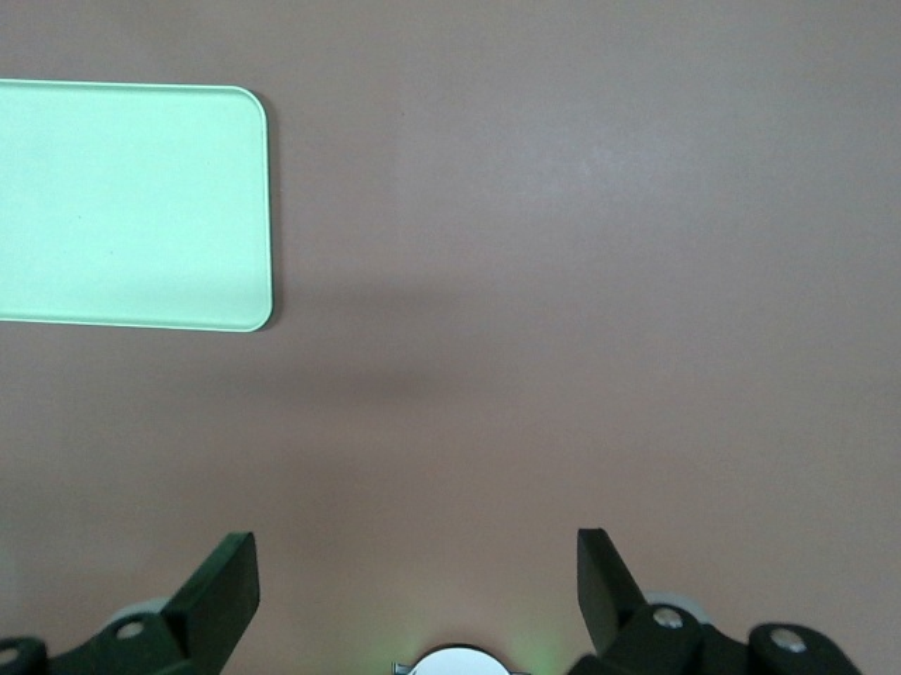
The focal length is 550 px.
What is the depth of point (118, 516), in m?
0.702
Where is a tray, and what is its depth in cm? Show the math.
Position in the image: (135, 183)
Edge pixels: (132, 325), (139, 84)
Size in the image = √((139 - 132)² + (325 - 84)²) = 241 px
Physical size ≈ 26.7 cm
Distance = focal length × physical size / size in the image = 550 × 26.7 / 241 = 60.9 cm
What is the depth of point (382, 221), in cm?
60.2
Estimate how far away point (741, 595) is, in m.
0.677
